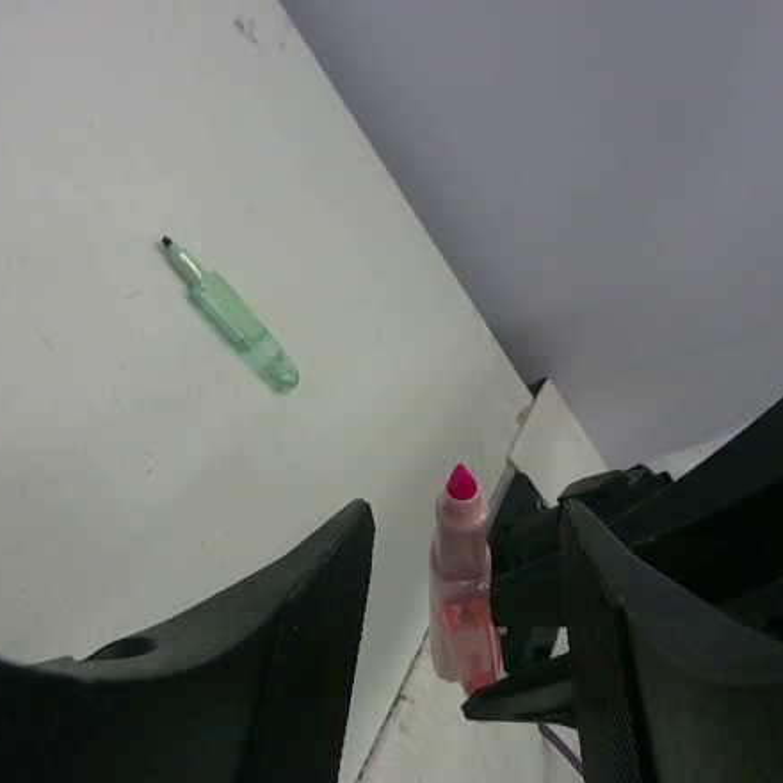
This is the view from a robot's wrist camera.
the marker at (465, 579) along-axis offset from the fingertips: 8 mm
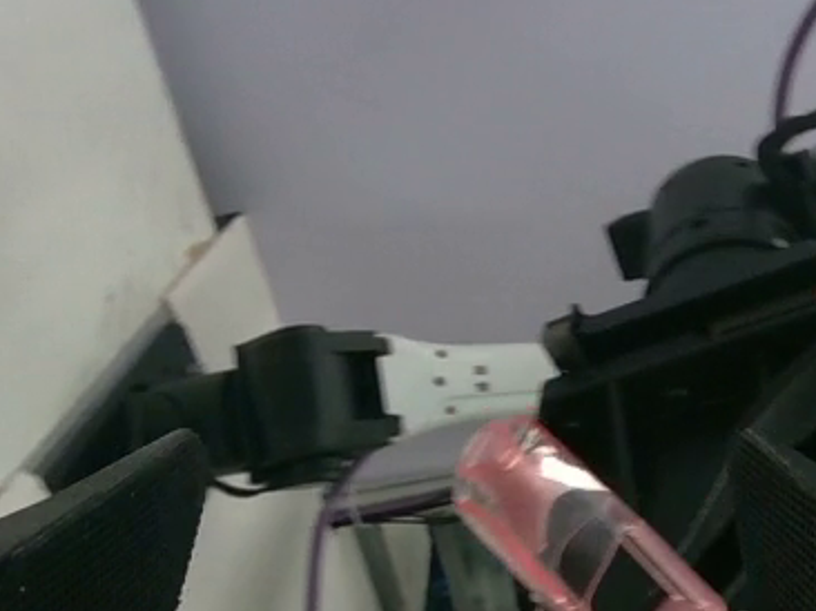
the pink cap at (591, 563) along-axis offset from the fingertips: 11 mm
